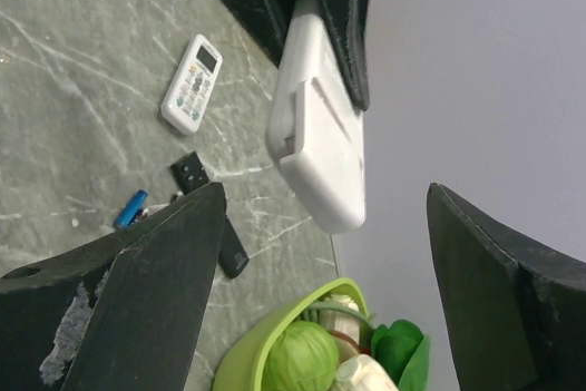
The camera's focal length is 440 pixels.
my fingertips and the blue battery @ (x=128, y=207), less than 20 centimetres apart? Answer in JSON. Answer: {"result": false}
What lateral correction lines the TCP up with the remote control @ (x=186, y=101)? (Unit: centimetres) Answer in JSON. Use signs: + is left. Answer: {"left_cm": 16.8}
The black remote @ (x=188, y=170) within 20 centimetres of the fingers' ends? Answer in JSON. Answer: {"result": false}
Advance the TCP 61 centimetres along its approach direction: would it remain short of the remote control @ (x=186, y=101)? Answer in JSON. Answer: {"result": false}
